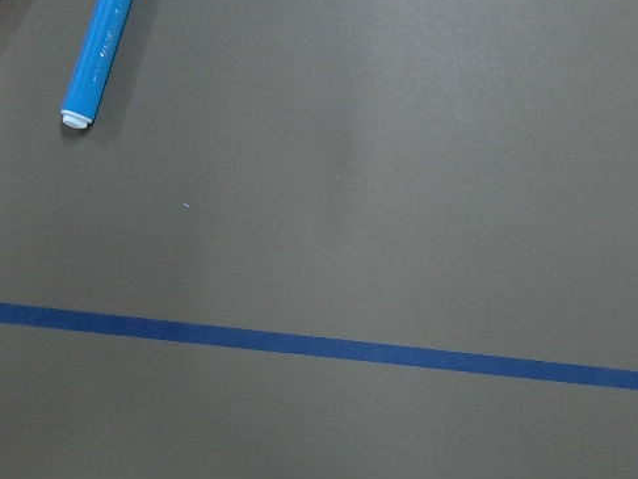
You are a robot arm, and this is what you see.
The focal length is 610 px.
How far away from the viewer does pixel (391, 125) sit (mm)? Tell me briefly. Pixel (391, 125) sits about 322mm away.
Distance between pixel (332, 164) and pixel (391, 125) please
In mm, please. Tell me briefly. I get 38mm.
what is distance of pixel (361, 26) to the camera
In mm, please. Tell me briefly. Close to 323mm.
